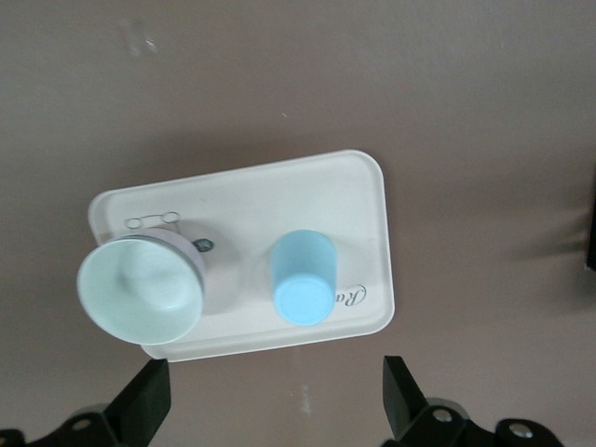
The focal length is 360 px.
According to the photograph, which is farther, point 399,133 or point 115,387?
point 115,387

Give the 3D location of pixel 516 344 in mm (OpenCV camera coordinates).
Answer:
(270, 146, 449)

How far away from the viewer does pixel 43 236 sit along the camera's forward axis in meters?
0.390

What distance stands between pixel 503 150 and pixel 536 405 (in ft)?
1.192

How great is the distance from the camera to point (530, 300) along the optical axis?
0.426 m

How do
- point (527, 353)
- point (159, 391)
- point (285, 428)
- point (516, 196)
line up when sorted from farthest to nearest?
point (285, 428) → point (527, 353) → point (516, 196) → point (159, 391)

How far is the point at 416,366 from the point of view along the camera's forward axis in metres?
0.460

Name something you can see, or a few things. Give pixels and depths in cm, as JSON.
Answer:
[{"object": "pale round bowl", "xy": [142, 291], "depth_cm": 39.7}]

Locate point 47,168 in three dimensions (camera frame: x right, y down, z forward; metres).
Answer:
(-0.256, -0.060, 0.362)

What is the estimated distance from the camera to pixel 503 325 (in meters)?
0.439

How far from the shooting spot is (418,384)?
471mm

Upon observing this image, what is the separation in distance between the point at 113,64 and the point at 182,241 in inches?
6.94

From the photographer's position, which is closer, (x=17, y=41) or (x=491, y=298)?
(x=17, y=41)

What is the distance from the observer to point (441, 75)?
1.096 ft

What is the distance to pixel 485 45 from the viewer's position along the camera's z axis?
0.325m

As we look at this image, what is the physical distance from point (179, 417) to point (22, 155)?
37.4cm

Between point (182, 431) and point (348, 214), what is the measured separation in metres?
0.386

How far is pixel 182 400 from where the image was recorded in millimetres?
479
